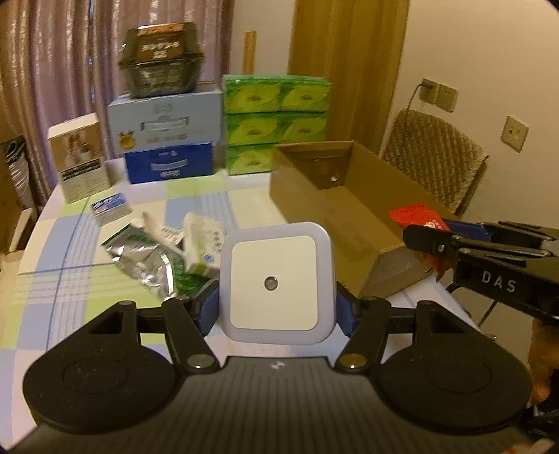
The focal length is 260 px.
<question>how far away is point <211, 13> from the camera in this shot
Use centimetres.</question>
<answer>Roughly 109.4 centimetres.</answer>
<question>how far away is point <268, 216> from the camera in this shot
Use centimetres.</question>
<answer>Roughly 55.2 centimetres.</answer>
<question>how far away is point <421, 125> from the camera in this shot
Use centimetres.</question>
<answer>Roughly 82.8 centimetres.</answer>
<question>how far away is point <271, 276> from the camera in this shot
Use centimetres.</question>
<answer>Roughly 12.9 centimetres.</answer>
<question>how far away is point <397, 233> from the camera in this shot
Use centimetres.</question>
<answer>Roughly 53.0 centimetres.</answer>
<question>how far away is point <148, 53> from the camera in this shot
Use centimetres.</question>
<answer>Roughly 42.4 centimetres.</answer>
